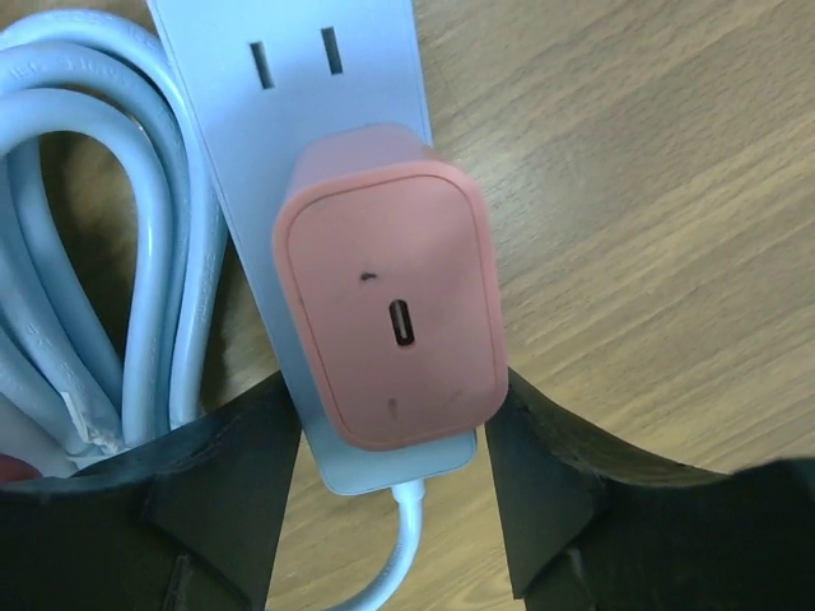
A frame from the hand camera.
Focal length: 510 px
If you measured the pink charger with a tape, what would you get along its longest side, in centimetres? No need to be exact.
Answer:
approx. 6 cm
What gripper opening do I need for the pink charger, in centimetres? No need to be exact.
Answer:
approx. 3 cm
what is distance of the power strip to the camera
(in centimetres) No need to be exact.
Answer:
approx. 9 cm
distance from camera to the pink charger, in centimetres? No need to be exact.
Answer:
approx. 7 cm
